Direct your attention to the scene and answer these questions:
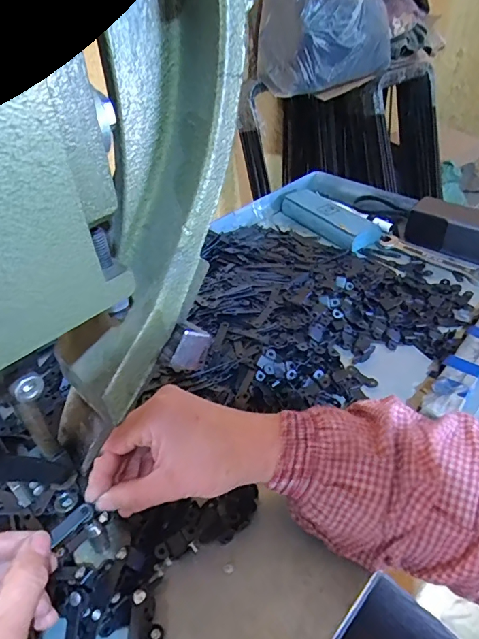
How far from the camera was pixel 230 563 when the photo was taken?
32.7cm

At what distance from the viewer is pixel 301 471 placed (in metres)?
0.29

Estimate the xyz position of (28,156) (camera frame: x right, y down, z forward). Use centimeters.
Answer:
(-6.5, -5.0, 13.6)

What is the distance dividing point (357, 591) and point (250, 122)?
1.37 m

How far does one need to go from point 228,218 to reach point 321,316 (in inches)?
9.27

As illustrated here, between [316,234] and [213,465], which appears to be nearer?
[213,465]

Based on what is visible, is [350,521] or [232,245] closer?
[350,521]

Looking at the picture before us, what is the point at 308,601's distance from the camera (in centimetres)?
30.8

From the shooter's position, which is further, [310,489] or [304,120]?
[304,120]

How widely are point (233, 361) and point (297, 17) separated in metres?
1.11

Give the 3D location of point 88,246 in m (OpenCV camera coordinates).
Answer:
(-0.057, -0.027, 0.166)

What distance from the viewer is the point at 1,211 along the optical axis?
0.14 meters

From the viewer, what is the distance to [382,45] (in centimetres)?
127.0

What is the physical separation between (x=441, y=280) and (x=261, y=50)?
1.09 metres

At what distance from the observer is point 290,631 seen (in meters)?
0.30

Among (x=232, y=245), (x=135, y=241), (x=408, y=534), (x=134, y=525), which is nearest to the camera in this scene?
(x=135, y=241)

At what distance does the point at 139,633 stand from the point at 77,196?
27.4 cm

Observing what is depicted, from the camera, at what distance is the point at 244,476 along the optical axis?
29.2 centimetres

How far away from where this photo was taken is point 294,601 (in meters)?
0.31

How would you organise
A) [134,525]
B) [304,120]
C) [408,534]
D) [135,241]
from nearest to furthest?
1. [135,241]
2. [408,534]
3. [134,525]
4. [304,120]

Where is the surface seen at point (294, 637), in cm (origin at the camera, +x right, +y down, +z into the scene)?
(3.6, 20.6, 29.4)

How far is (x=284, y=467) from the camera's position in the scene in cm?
29.1

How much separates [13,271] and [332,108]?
1.55m
